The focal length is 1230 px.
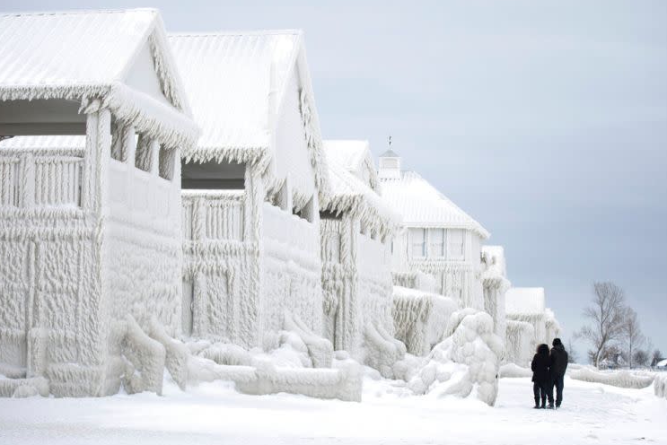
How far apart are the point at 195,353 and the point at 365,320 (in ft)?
43.1

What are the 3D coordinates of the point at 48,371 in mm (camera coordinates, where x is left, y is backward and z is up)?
(4718, -20332, -2478)

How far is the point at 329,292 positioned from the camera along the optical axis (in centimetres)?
3764

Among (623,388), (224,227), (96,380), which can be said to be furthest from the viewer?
(623,388)

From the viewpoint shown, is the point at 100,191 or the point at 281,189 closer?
the point at 100,191

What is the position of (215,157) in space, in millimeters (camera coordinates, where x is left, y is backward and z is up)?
(2688, -27796, 1477)

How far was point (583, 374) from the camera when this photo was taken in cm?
5839

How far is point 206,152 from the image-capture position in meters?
27.7

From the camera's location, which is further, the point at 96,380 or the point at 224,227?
the point at 224,227

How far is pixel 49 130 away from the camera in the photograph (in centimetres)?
2646

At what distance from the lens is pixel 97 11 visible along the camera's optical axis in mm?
23475

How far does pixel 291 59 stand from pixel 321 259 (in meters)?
8.85

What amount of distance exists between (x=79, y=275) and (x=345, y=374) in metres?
5.60

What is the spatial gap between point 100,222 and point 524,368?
130 ft

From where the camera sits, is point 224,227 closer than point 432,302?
Yes

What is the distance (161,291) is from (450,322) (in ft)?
30.1

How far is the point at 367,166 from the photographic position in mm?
43458

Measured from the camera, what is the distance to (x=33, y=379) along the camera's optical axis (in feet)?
65.8

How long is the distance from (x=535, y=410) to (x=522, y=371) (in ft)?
92.9

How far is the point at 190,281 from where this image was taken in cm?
2836

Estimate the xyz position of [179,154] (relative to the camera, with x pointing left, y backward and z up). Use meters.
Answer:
(3.14, -25.06, 1.39)

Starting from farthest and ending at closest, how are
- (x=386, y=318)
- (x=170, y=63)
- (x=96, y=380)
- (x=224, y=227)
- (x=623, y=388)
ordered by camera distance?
(x=623, y=388), (x=386, y=318), (x=224, y=227), (x=170, y=63), (x=96, y=380)

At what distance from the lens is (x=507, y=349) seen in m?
65.8
